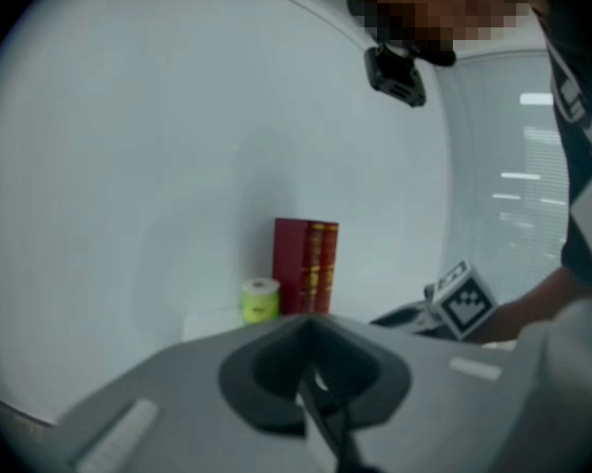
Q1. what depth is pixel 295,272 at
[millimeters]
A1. 359 mm

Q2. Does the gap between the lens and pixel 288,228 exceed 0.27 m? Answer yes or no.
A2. yes

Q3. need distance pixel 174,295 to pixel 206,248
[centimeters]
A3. 15.7 cm

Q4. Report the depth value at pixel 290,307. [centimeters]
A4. 37.5 cm

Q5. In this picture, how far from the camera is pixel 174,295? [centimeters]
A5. 35.2 cm

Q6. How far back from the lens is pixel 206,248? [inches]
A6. 15.2 in

